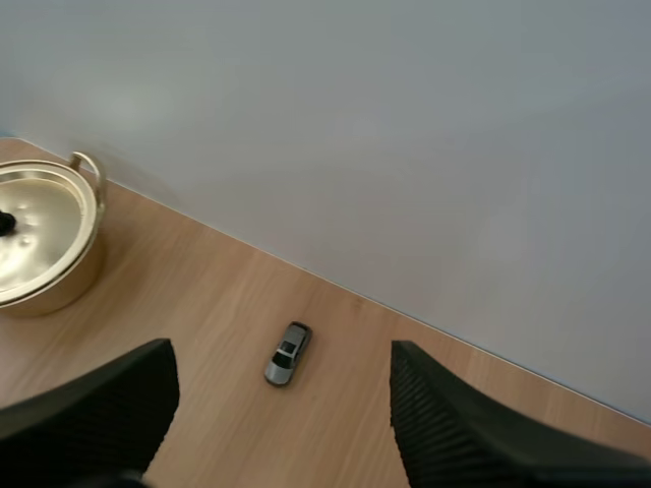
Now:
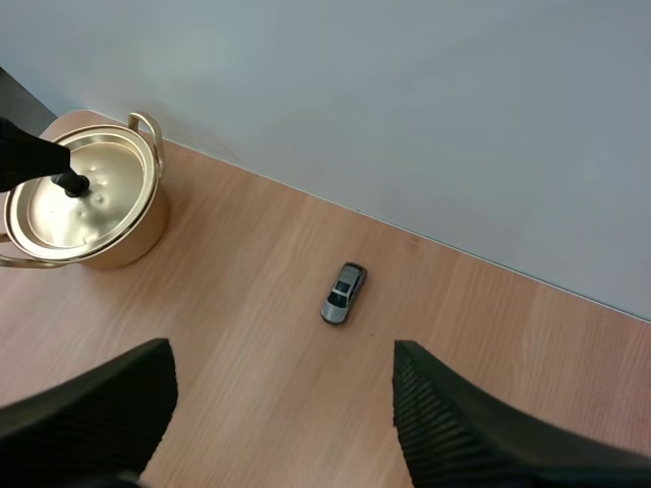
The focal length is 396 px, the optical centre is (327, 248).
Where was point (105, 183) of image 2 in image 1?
[35, 224]
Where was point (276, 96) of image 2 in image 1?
[236, 156]
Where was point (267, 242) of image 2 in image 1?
[210, 296]
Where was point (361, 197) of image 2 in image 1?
[310, 257]
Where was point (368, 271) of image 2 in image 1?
[314, 332]
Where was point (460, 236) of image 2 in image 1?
[403, 300]
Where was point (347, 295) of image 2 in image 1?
[292, 356]
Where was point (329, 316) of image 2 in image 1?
[272, 377]
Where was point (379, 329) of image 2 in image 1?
[323, 391]
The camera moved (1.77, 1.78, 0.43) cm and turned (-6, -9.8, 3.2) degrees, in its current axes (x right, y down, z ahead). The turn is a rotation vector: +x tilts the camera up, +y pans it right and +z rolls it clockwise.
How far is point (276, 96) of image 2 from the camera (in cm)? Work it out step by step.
Match in image 1: (236, 156)
Lens distortion: small
Corrected for the turn = (236, 156) rotated by (6, 9.8, -3.2) degrees = (298, 117)
Shift in x = 298 − 276 = 22 px
Pixels from centre = 298 − 327 = -29 px
Depth = (focal length × move right − pixels from centre × move ahead) / shift = (396 × 1.77 − (-29) × 0.43) / 22 = (700.92 − (-12.47)) / 22 = 713.39 / 22 = 32.4 cm
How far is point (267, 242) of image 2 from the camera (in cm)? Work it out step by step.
Match in image 1: (210, 296)
Lens distortion: small
Corrected for the turn = (210, 296) rotated by (6, 9.8, -3.2) degrees = (283, 258)
Shift in x = 283 − 267 = 16 px
Pixels from centre = 283 − 327 = -44 px
Depth = (focal length × move right − pixels from centre × move ahead) / shift = (396 × 1.77 − (-44) × 0.43) / 16 = (700.92 − (-18.92)) / 16 = 719.84 / 16 = 45.0 cm
